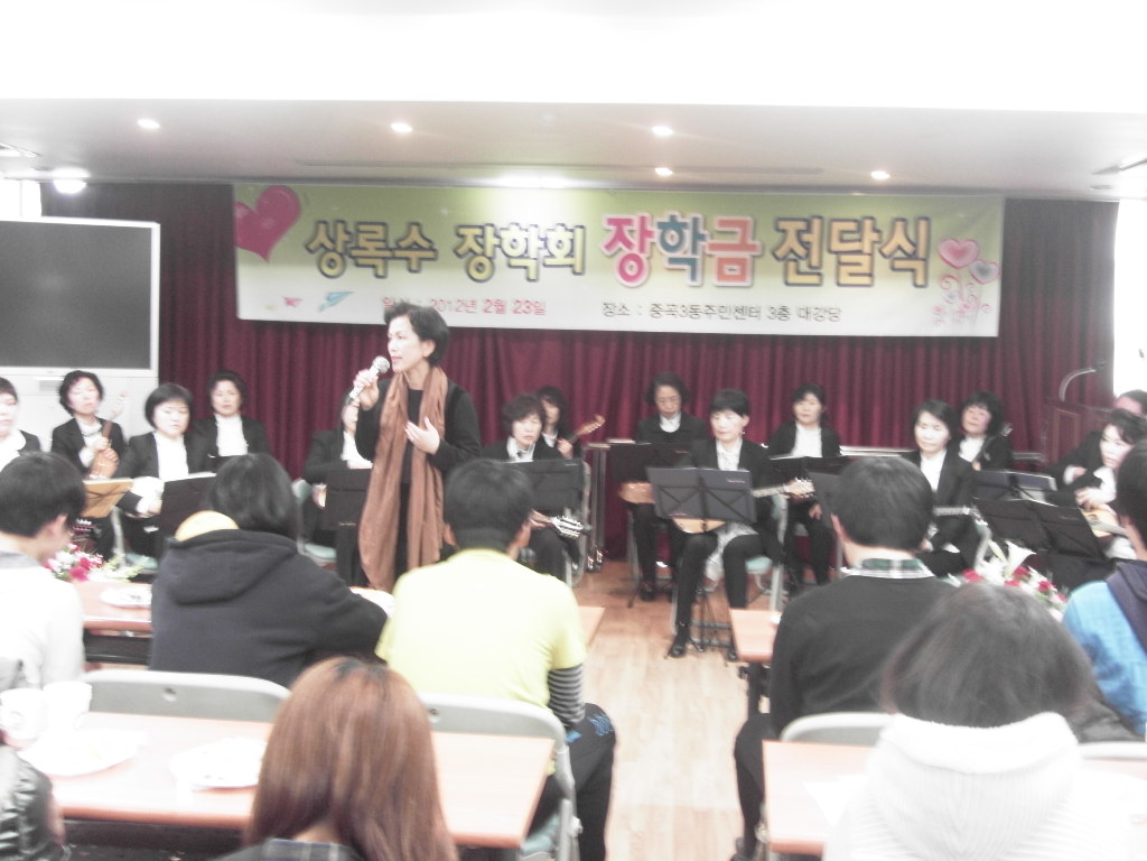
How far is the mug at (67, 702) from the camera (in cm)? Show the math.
Endpoints: (44, 697), (91, 697)
Physical span ≈ 9.9 cm
Apparent span = 91 - 44 = 47 px
Focal length ≈ 1160 px
Depth = focal length · physical span / apparent span = 1160 · 9.9 / 47 = 244.3 cm
